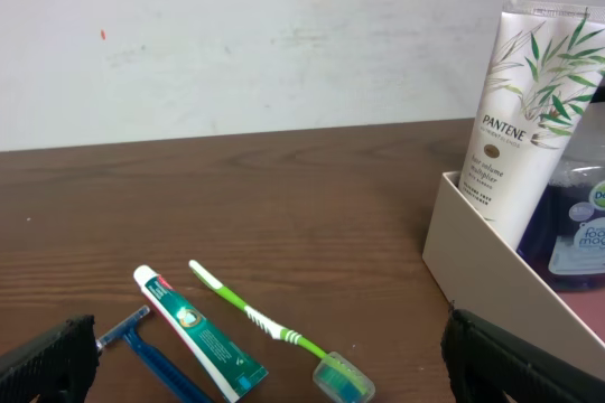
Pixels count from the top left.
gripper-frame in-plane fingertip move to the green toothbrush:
right 5 cm and down 14 cm
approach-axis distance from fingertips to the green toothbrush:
9 cm
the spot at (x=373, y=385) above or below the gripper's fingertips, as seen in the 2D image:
below
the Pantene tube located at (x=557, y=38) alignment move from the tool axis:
right 16 cm and up 7 cm
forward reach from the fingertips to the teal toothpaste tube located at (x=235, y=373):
10 cm
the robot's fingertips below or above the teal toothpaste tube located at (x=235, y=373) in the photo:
above
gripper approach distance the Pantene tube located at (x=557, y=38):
14 cm
